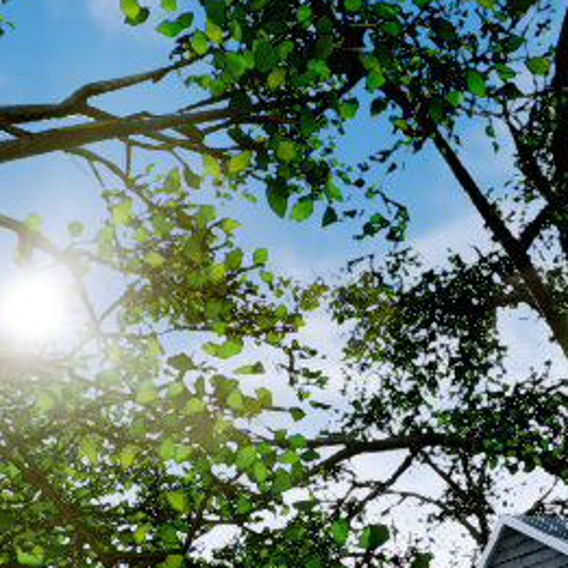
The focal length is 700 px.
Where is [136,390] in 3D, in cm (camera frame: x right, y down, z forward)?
(-75, 59, 402)

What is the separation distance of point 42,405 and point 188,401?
2.64 feet

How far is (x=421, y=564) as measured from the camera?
319cm

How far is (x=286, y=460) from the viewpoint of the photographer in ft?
14.3

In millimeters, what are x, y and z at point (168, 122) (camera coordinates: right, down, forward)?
(-472, -711, 3351)

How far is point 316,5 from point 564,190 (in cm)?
778

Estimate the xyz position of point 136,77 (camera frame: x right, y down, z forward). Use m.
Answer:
(-1.71, -2.54, 9.43)

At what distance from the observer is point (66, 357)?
4.42 meters

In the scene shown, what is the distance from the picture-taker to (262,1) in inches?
145

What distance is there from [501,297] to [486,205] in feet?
8.24

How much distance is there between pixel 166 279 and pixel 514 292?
24.0ft

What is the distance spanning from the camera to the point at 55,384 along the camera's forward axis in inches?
172

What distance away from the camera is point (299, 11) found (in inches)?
122

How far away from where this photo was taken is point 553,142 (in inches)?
399

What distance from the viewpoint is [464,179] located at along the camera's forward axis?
10294 millimetres

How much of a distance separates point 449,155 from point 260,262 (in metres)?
6.45

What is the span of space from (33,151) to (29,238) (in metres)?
8.72

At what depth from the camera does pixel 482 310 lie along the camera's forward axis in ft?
40.6
